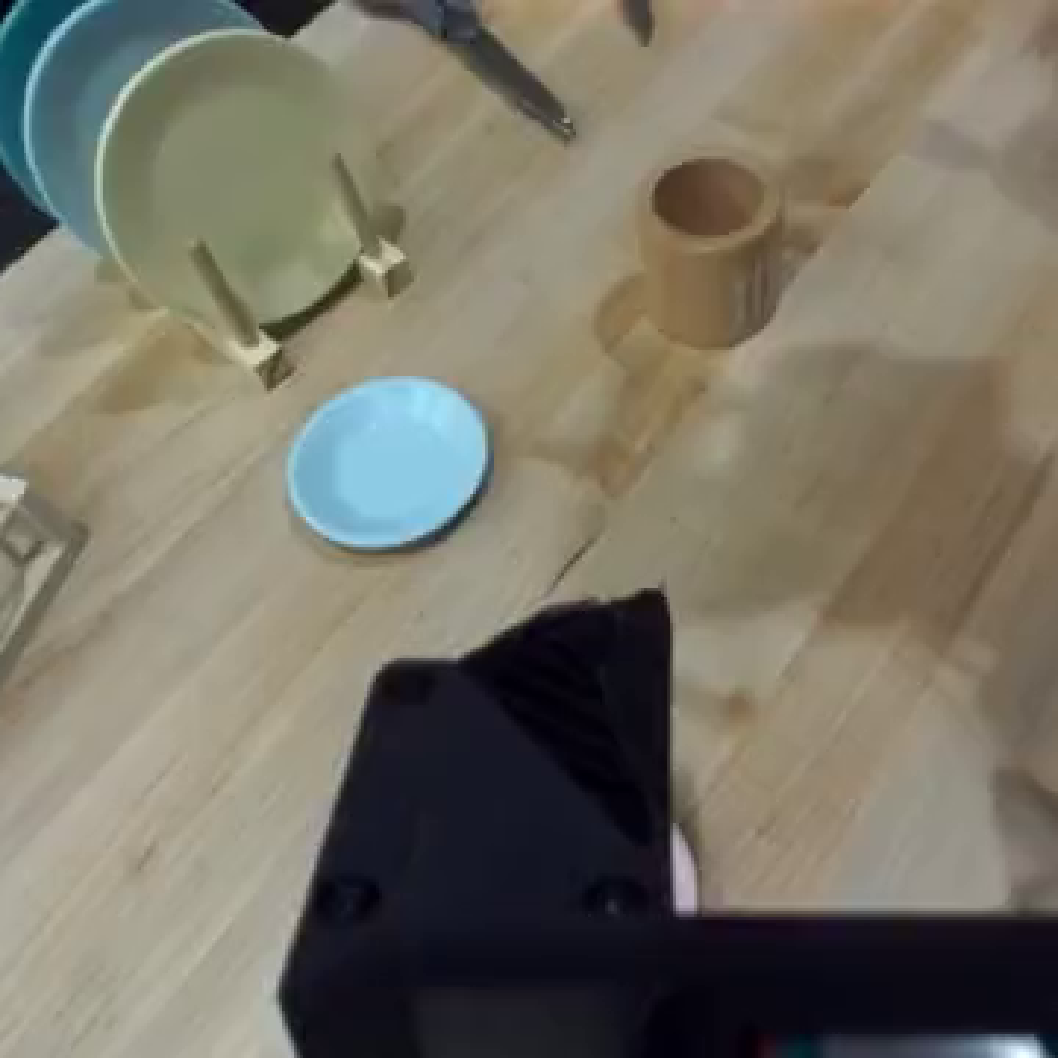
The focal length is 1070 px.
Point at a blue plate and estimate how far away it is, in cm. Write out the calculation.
Location: (392, 454)
Opposite edges: (289, 464), (486, 464)
Size in the image = 486 - 289 = 197 px
Real size ≈ 7.8 cm
Depth = focal length × real size / size in the image = 1070 × 7.8 / 197 = 42.4 cm
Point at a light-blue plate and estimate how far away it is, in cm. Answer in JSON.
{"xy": [98, 72], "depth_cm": 40.6}
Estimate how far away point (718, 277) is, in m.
0.418
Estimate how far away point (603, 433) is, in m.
0.437
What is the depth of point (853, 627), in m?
0.391
